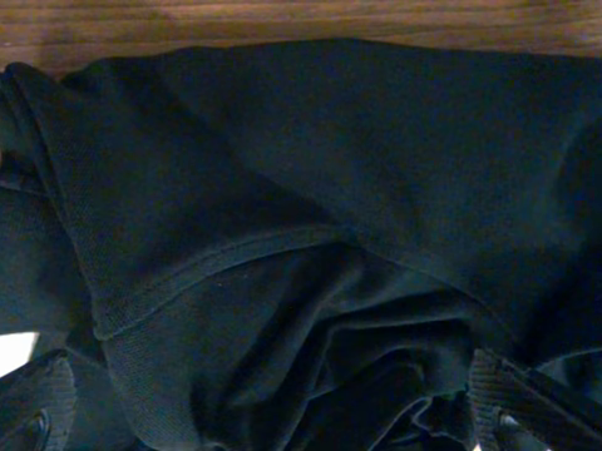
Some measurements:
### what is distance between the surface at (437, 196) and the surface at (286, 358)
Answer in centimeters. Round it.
8 centimeters

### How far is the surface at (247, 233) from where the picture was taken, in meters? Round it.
0.14 meters

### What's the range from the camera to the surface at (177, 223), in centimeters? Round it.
13 centimeters

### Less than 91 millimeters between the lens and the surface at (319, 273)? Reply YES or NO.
NO

